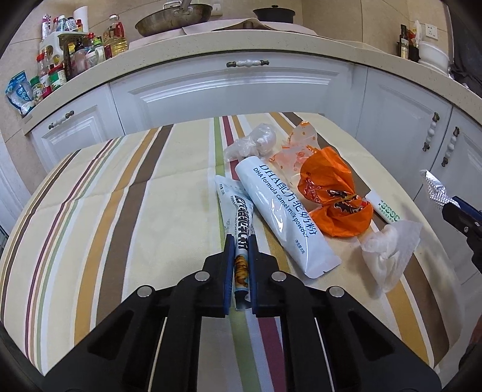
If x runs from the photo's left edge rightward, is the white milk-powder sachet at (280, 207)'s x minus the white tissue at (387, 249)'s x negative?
Yes
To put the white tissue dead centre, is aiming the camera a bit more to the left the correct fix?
No
